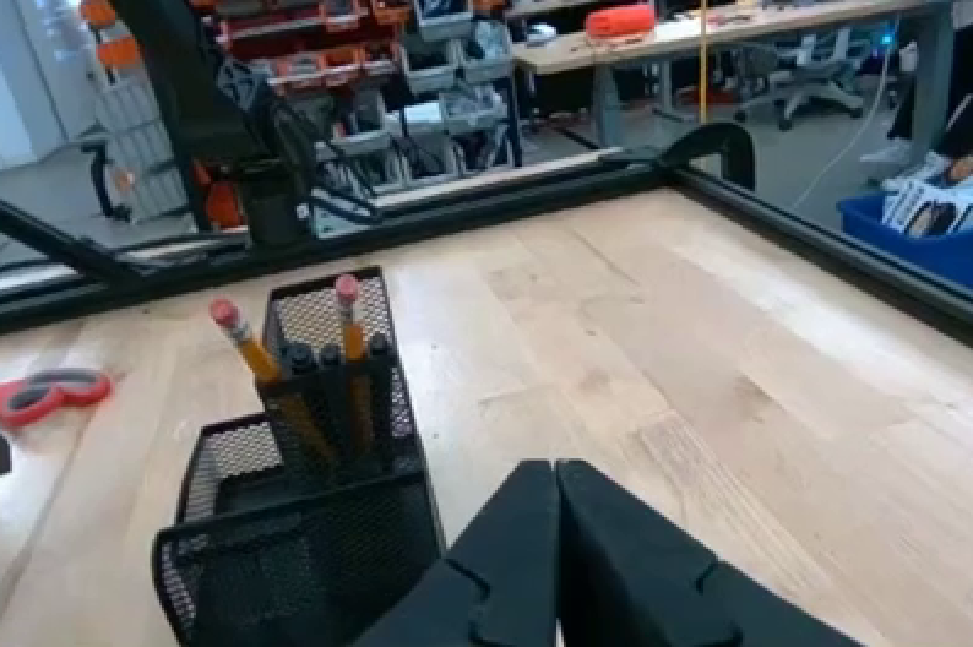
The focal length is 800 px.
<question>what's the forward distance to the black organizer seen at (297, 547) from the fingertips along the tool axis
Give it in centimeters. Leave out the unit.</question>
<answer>16.1</answer>
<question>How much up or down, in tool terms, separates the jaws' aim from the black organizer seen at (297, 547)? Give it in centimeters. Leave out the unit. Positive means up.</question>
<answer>-11.9</answer>
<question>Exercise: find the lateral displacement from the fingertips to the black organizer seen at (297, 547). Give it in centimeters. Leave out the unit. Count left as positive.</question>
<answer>7.7</answer>
